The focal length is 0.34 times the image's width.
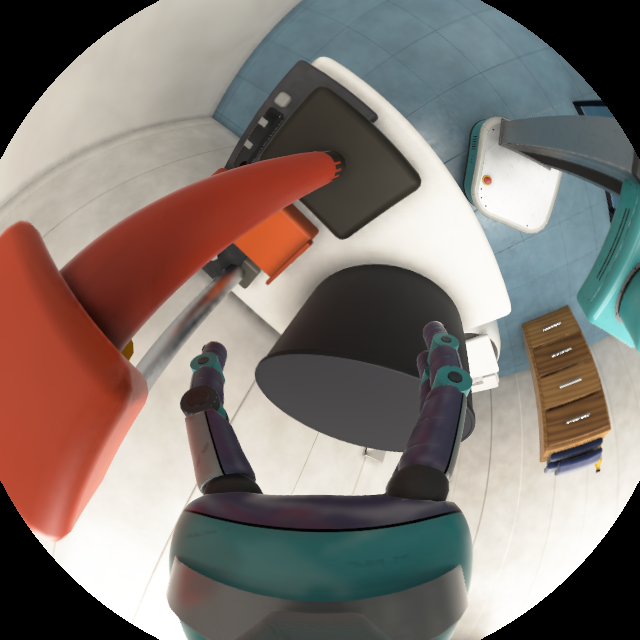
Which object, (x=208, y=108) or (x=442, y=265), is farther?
(x=208, y=108)

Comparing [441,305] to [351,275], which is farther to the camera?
[351,275]

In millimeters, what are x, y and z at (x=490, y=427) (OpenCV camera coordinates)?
(1520, 958, 1327)

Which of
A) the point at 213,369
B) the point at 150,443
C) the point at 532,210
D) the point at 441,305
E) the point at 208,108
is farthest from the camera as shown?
the point at 208,108

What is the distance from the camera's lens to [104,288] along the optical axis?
49 mm

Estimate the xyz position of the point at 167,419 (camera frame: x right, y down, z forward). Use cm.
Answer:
(-39.7, 25.9, 42.1)

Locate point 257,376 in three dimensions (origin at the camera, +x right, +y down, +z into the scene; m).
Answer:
(-0.121, 0.109, 0.396)

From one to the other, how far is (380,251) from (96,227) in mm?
858

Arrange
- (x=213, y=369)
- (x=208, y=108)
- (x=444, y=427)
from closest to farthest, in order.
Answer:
1. (x=444, y=427)
2. (x=213, y=369)
3. (x=208, y=108)

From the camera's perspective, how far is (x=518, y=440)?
40.43 inches

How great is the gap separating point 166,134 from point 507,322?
2.47m

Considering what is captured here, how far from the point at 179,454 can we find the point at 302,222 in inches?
24.80

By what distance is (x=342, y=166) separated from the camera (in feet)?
0.79

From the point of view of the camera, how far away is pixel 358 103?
185 millimetres

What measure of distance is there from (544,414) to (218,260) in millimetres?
1676

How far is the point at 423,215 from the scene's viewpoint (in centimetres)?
30.0

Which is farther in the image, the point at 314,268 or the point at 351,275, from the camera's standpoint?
the point at 314,268

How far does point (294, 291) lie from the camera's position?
544 millimetres

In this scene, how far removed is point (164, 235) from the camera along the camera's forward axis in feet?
0.23

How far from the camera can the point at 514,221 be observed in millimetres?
597

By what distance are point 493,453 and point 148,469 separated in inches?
86.11

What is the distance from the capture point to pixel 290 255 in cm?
41.0

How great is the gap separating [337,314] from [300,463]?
58.6cm
